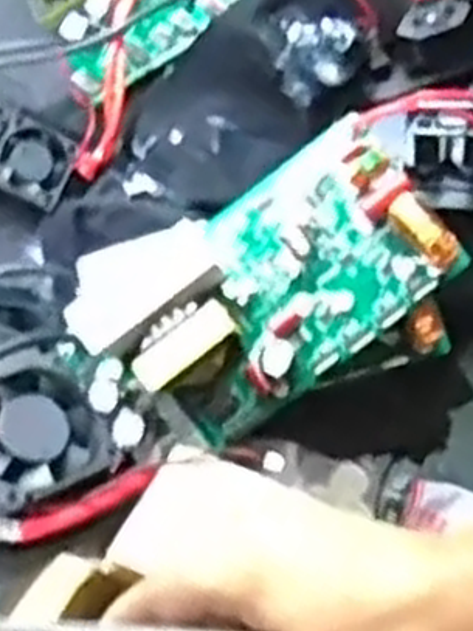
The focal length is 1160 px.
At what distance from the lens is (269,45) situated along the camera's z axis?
0.601 meters

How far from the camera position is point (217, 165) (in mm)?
632

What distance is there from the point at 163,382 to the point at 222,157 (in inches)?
6.46

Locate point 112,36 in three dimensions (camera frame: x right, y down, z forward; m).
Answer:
(-0.067, -0.150, 0.619)

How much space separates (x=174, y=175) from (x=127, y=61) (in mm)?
69

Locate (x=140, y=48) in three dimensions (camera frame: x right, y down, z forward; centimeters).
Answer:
(-5.3, -14.7, 63.6)

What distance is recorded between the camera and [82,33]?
63.8cm

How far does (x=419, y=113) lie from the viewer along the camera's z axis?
1.914 ft

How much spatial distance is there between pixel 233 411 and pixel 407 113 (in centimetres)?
17.5

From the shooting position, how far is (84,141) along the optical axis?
659mm

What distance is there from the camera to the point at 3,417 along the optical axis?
0.524 m

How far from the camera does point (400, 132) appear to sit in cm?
59.6

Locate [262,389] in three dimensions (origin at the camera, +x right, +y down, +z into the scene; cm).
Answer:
(1.3, 3.6, 57.0)

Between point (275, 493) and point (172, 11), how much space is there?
273 mm

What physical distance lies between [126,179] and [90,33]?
3.25 inches

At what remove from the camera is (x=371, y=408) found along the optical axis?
0.648 metres

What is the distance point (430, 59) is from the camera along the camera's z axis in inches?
25.09

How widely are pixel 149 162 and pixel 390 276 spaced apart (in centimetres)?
15.7
